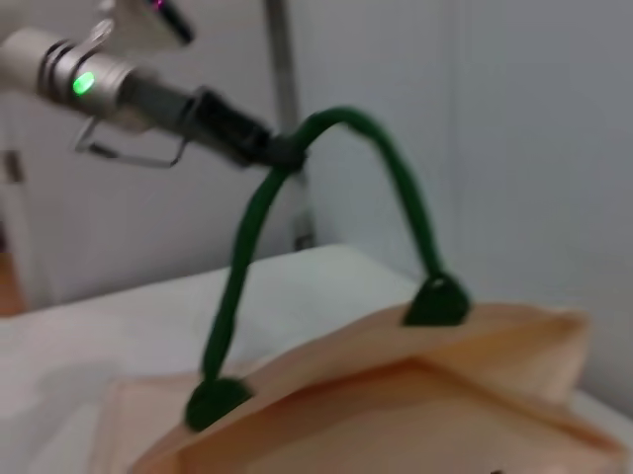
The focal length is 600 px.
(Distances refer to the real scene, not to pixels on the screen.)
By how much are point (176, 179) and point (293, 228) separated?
22.4cm

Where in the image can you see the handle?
(397,178)

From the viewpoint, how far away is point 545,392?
450 mm

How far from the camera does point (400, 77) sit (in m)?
0.77

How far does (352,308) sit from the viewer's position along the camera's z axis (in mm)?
743

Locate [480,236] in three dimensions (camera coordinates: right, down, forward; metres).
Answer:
(0.180, -0.002, 0.690)

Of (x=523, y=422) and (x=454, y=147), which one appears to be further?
(x=454, y=147)

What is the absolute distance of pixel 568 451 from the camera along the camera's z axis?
425 mm

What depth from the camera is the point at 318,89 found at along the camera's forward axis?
969mm

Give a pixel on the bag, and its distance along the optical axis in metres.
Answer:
(414,394), 0.514 metres

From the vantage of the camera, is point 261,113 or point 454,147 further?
point 261,113

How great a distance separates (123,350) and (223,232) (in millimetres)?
365

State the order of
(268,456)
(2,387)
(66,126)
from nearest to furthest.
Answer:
(268,456)
(2,387)
(66,126)

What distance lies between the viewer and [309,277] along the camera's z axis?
84.4 cm

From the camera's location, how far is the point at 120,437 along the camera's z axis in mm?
507

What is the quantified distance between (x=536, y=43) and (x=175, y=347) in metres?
0.49

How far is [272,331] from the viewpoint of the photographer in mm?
694

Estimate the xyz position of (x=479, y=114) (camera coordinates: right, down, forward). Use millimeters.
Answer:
(168, -134, 647)

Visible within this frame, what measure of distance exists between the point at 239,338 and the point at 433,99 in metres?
0.36
